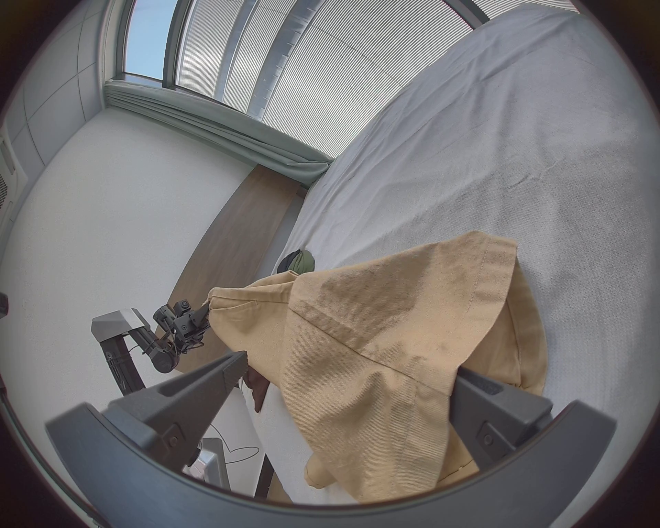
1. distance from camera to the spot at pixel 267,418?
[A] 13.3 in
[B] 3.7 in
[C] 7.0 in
A
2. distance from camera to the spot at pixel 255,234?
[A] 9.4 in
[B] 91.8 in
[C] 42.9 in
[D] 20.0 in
C
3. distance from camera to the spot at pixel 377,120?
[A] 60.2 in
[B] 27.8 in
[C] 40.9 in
B
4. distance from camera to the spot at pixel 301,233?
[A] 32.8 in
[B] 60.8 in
A
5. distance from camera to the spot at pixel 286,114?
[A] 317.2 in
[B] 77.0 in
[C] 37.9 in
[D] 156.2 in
C
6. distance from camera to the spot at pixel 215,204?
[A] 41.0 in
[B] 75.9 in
A
